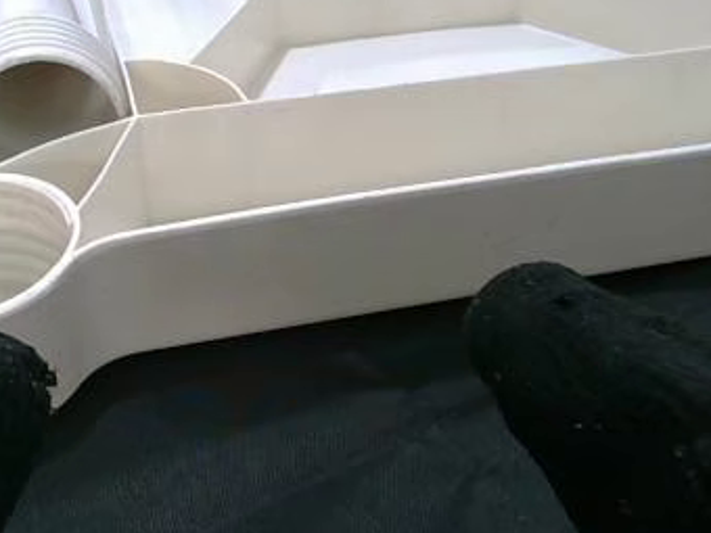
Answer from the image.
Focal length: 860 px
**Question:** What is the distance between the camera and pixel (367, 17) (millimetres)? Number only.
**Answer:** 333

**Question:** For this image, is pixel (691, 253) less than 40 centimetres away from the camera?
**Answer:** yep

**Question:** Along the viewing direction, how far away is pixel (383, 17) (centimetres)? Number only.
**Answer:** 33.6

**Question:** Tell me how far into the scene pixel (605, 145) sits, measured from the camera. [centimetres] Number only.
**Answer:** 24.6

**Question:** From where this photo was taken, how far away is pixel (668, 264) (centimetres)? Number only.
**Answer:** 22.5

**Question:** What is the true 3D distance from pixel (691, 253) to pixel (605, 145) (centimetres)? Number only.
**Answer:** 4.3

